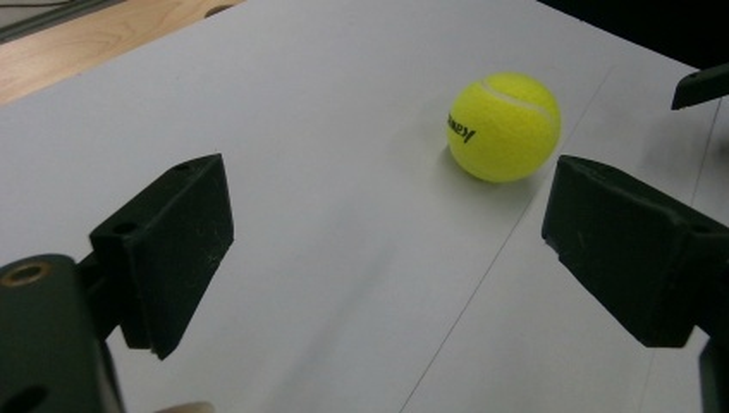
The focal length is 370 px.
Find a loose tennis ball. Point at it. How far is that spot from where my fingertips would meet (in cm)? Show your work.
Where the fingertips would meet: pixel (397, 213), depth ≈ 11.2 cm
Loose tennis ball: pixel (502, 126), depth ≈ 20.4 cm
Forward = object depth − fingertip depth = 20.4 − 11.2 = 9.2 cm
Right of the fingertips ≈ 6.6 cm
Down from the fingertips ≈ -4.6 cm
Distance = √(forward² + right² + down²) = √(9.2² + 6.6² + (-4.6)²) = 12.2 cm
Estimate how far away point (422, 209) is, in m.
0.231
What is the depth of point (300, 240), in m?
0.208
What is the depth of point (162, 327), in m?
0.070
